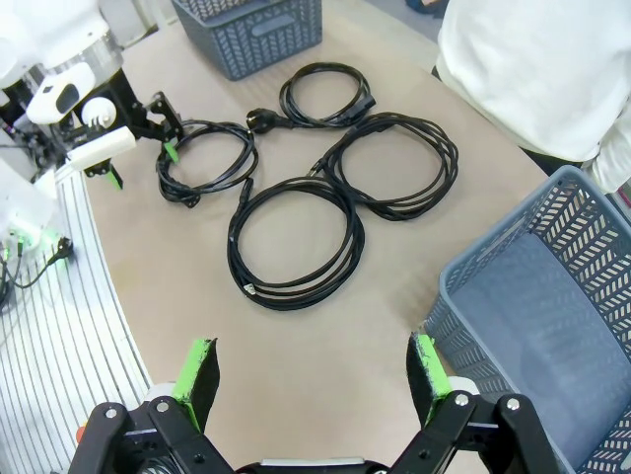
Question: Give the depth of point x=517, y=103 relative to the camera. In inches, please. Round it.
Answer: 17 in

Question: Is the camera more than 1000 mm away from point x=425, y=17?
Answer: Yes

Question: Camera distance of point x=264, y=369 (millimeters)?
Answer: 373 mm

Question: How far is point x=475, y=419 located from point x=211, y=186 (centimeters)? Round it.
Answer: 44 cm

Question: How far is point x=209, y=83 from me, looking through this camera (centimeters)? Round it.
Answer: 59 cm

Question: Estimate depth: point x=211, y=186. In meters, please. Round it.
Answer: 0.47 m

